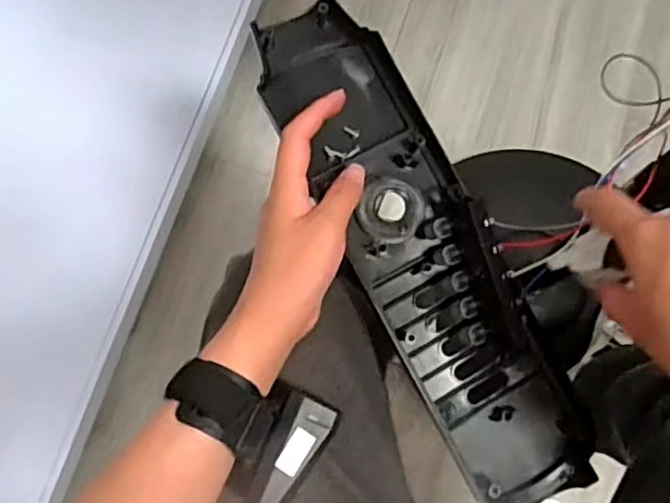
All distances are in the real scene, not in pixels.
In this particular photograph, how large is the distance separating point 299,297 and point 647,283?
184 millimetres

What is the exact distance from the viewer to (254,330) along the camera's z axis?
0.386m

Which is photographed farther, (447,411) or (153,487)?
(447,411)

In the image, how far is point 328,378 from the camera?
1.418 ft

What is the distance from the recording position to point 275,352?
0.394 m

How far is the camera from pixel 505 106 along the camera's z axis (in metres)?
1.049

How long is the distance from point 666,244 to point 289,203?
0.203 metres

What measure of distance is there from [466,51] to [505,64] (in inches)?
2.63

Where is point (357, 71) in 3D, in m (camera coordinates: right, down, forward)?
(0.015, -0.123, 0.458)

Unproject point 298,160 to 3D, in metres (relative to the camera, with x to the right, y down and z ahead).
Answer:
(-0.022, -0.056, 0.412)

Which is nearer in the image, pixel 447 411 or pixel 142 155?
pixel 447 411

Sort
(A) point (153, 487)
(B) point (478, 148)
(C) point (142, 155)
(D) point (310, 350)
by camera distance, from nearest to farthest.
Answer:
(A) point (153, 487) < (D) point (310, 350) < (C) point (142, 155) < (B) point (478, 148)

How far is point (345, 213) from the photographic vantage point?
40.7 cm

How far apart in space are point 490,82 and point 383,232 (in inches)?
27.22

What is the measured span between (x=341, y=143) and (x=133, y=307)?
49.4 centimetres

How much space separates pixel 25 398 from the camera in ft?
2.659

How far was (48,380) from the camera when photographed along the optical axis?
32.27 inches

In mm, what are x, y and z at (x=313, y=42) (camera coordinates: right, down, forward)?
(-14, -144, 461)

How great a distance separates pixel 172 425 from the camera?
1.175 ft

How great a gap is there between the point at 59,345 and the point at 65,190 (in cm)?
19.0

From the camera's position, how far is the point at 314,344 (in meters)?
0.434

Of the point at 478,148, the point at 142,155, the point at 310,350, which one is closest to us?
the point at 310,350
